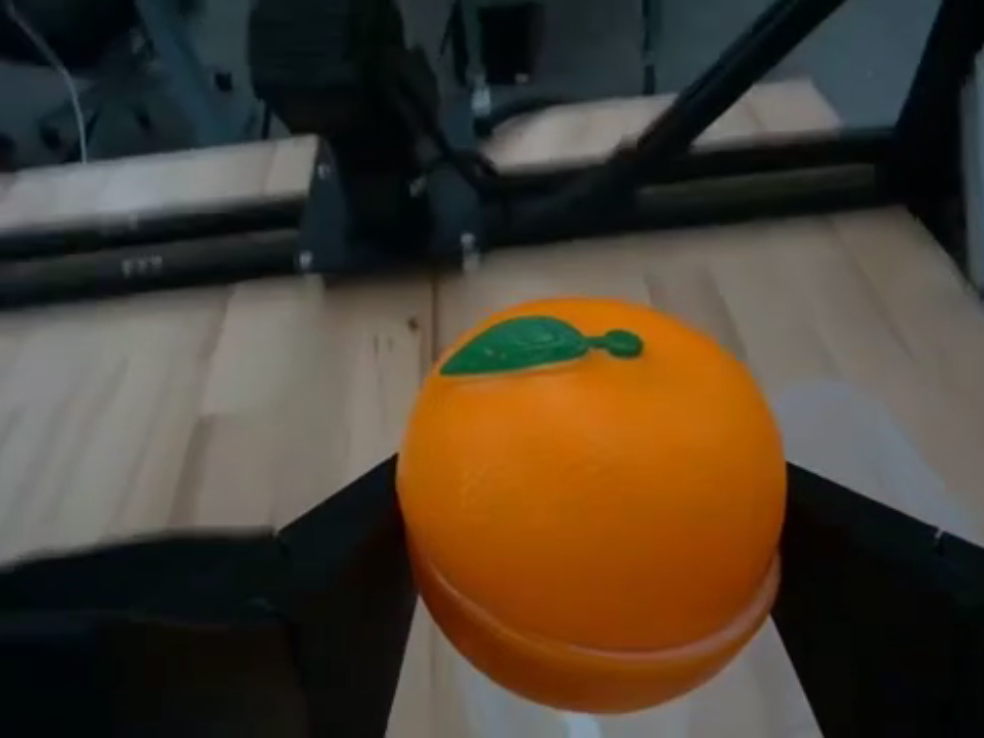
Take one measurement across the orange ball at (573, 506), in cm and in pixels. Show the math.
Physical size ≈ 4.8 cm
Edges: (402, 506), (784, 506)
Size in the image = 784 − 402 = 382 px
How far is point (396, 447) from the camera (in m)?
0.364
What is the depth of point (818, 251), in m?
0.447
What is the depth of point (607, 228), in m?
0.466
